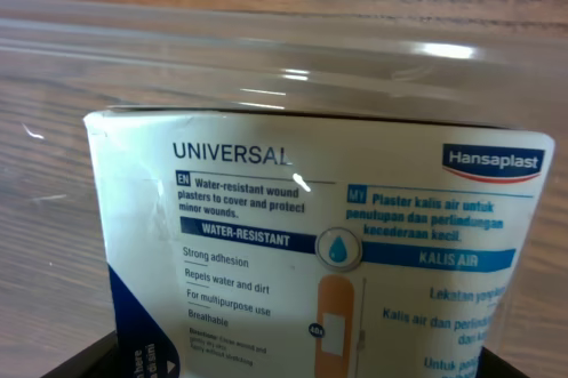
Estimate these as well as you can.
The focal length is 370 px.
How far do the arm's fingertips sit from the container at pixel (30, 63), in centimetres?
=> 18.4
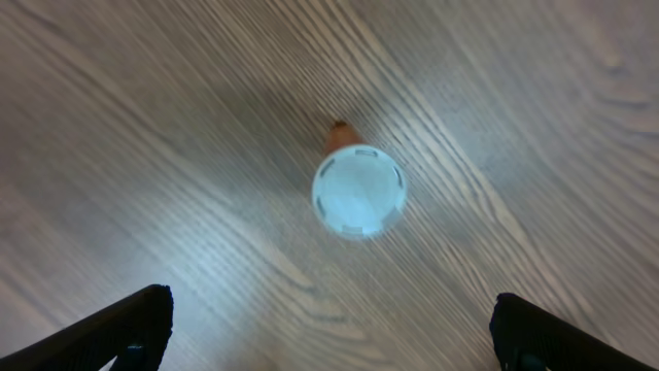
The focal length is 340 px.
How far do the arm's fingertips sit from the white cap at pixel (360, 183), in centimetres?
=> 4.4
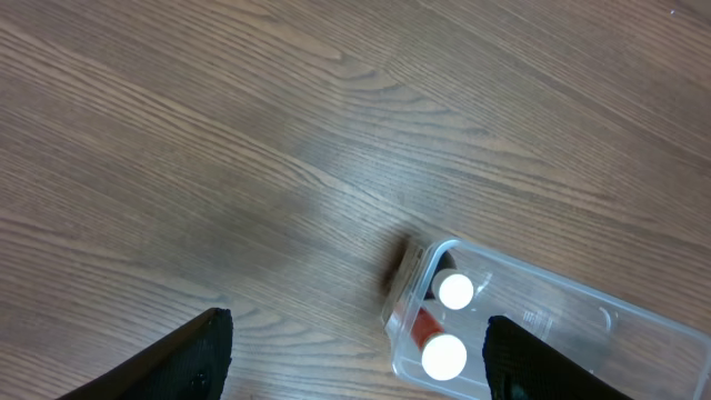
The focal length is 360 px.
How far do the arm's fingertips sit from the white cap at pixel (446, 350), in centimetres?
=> 20.3
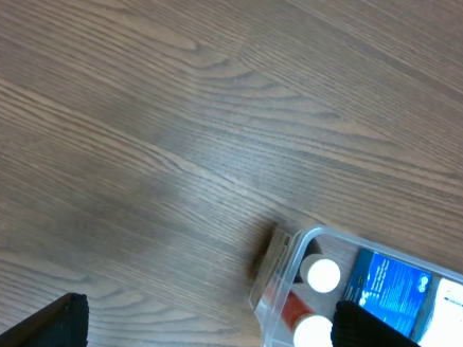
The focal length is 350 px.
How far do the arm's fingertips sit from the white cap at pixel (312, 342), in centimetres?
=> 21.1
